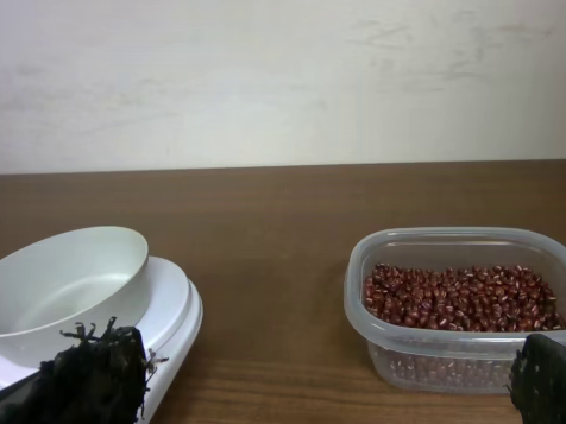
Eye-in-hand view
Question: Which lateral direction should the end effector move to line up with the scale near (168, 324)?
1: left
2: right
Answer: 1: left

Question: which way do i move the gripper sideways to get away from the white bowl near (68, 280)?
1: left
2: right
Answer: 2: right

